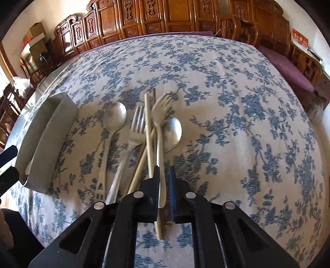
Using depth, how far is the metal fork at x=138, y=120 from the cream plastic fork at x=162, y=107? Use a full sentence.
The metal fork at x=138, y=120 and the cream plastic fork at x=162, y=107 sit about 1.6 in from each other.
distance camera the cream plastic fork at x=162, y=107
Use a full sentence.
The camera is separated from the cream plastic fork at x=162, y=107 by 7.4 in.
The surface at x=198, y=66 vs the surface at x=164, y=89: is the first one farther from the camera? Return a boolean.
true
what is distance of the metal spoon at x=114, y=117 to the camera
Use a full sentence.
Looking through the camera, the metal spoon at x=114, y=117 is about 7.9 in away.
